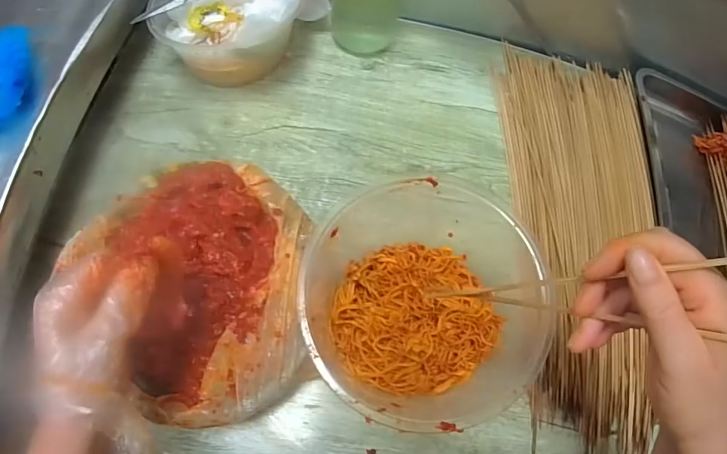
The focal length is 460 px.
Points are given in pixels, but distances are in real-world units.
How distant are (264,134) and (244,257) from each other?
172 millimetres

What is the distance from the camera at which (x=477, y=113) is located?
50.1 cm

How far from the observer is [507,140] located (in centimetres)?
49.2

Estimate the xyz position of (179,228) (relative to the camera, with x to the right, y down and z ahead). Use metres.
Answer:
(-0.147, 0.000, 0.348)

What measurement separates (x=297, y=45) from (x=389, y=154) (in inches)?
7.25

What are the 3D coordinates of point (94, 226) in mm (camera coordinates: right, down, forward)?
(-226, -5, 342)

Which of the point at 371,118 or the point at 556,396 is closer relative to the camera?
the point at 556,396

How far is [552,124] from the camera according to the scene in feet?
1.61

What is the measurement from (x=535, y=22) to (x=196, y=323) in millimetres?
525

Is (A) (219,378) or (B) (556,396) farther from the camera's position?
(B) (556,396)

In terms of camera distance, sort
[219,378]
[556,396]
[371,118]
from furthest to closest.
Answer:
[371,118] > [556,396] > [219,378]

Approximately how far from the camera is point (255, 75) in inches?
18.54

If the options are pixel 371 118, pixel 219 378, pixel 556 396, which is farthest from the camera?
pixel 371 118

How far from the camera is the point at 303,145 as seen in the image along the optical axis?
46.7 centimetres

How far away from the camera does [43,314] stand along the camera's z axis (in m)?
0.21

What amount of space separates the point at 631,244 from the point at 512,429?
0.25 meters

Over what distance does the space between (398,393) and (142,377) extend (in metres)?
0.20

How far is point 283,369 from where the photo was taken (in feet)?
1.04

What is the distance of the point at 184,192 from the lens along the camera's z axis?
35.6 cm

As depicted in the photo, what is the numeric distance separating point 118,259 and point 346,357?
0.19 metres

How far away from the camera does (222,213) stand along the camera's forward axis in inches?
13.54

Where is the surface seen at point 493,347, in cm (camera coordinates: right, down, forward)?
(10.3, 9.2, 34.1)
